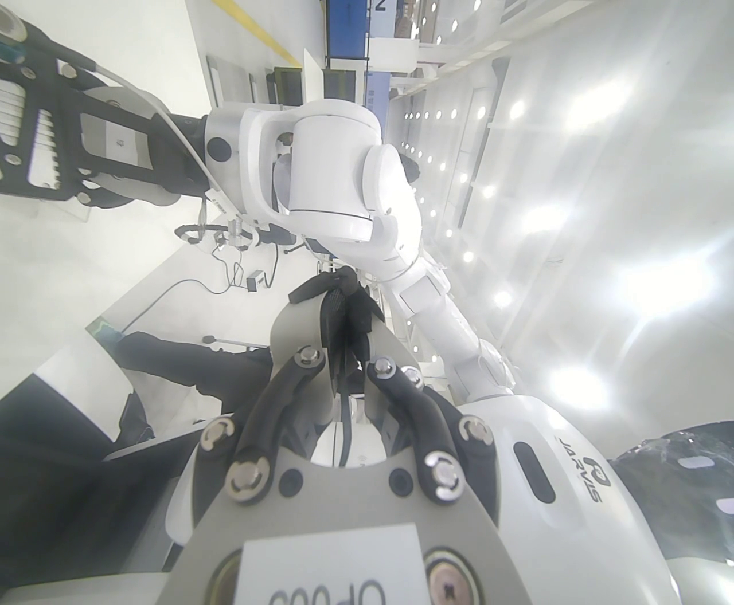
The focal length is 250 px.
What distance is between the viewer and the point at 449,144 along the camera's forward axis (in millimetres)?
6009

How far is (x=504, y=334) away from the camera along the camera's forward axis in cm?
452.8

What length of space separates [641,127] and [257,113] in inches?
187.59

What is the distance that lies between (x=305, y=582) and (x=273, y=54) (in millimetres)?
3652

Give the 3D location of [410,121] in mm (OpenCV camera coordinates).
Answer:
(1355, -4188, 5990)

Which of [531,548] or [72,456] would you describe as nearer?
[531,548]

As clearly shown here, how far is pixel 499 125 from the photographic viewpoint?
4.683 metres

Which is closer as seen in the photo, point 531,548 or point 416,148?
point 531,548

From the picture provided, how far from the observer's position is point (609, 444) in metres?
3.115

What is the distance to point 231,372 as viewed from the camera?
2.956 feet

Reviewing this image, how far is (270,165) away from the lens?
21.0cm

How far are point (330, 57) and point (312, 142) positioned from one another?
6.083m

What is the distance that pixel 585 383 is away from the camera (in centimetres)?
337.8

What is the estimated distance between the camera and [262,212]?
20.6 centimetres

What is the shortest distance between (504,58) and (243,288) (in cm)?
609.1

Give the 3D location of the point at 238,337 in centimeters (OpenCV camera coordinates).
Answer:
(-92.9, 30.1, 206.9)

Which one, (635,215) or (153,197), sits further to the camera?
(635,215)

